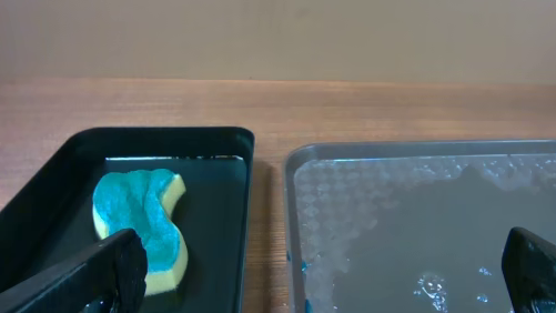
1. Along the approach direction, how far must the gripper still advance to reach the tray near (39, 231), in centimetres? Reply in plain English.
15.9 cm forward.
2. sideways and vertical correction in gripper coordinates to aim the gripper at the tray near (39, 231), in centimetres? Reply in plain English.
In the gripper's own frame, pointing the fingers straight at the tray near (39, 231) calls for a shift of 24.1 cm to the left and 14.5 cm down.
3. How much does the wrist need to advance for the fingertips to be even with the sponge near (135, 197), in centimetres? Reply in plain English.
17.3 cm in the pointing direction.
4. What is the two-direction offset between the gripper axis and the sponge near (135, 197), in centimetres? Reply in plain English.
The gripper should go 15.9 cm to the left and 11.9 cm down.
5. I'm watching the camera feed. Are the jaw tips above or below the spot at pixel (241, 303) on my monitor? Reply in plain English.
In the picture, the jaw tips are above the spot at pixel (241, 303).
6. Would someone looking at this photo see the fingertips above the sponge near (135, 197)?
No.
